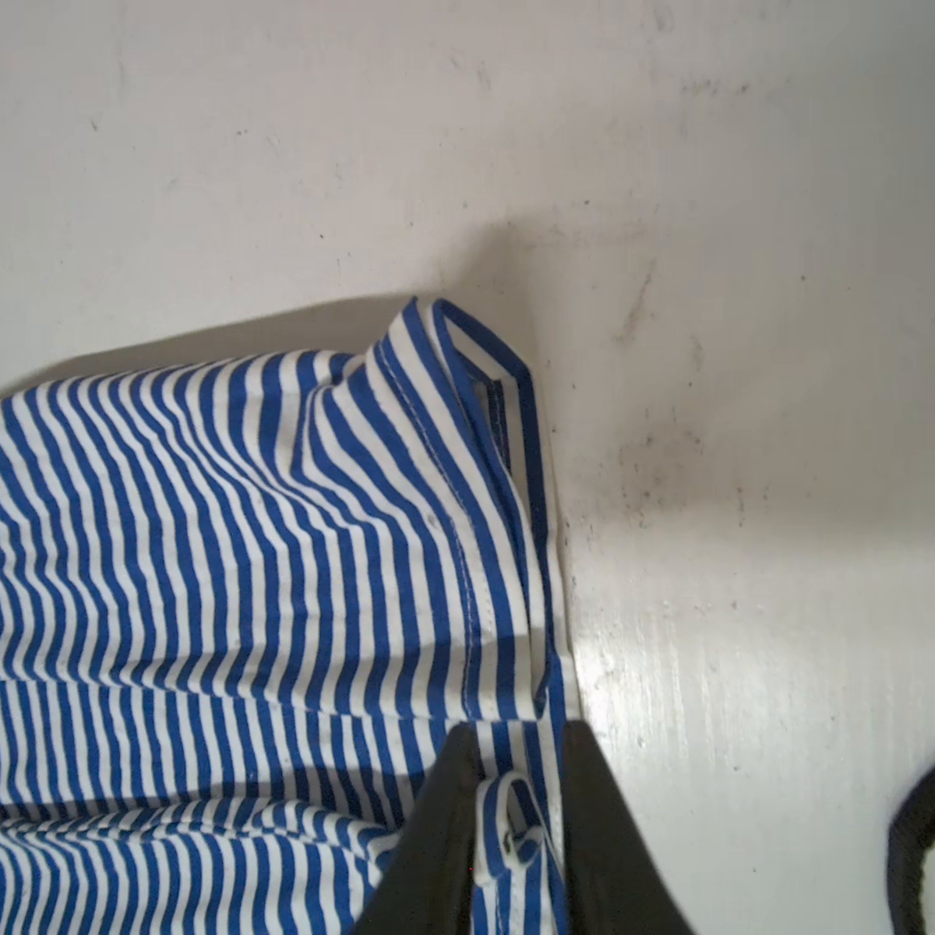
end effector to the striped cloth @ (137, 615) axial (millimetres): 76
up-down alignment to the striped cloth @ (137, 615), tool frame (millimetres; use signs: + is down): 38
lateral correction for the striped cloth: left
